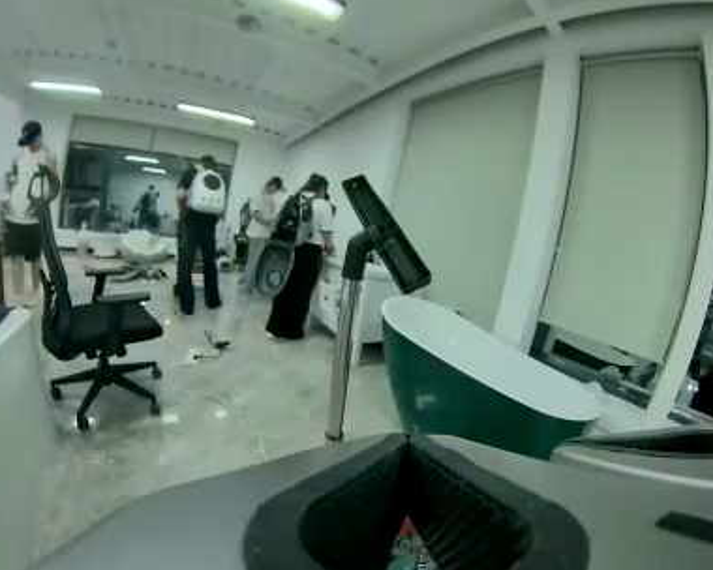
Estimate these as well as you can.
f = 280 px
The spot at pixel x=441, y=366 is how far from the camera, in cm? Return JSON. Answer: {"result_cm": 118.3}
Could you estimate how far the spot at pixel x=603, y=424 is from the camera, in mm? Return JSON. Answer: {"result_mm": 996}
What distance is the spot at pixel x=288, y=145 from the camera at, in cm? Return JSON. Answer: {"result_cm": 524.4}
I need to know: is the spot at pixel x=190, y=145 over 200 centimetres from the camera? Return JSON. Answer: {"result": true}
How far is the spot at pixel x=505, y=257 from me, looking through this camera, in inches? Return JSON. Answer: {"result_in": 71.4}
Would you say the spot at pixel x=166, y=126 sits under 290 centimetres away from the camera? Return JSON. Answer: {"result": false}
